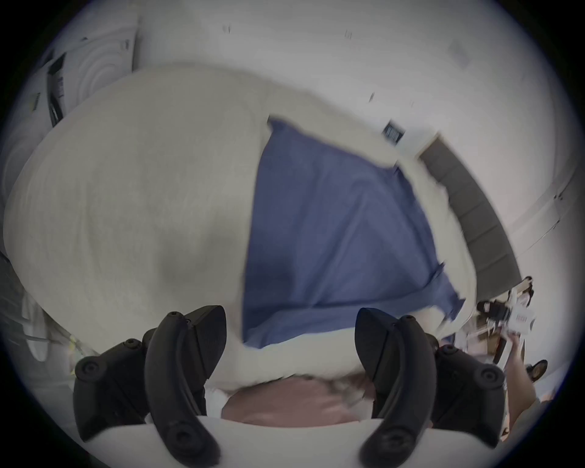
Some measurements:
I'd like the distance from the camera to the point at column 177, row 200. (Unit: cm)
20.7 centimetres
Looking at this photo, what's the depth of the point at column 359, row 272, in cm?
28.9 centimetres
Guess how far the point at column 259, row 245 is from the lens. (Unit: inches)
9.2 inches
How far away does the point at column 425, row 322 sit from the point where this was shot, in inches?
12.5 inches
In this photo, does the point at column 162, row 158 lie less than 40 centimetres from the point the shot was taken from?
yes
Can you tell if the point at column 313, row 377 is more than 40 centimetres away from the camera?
no
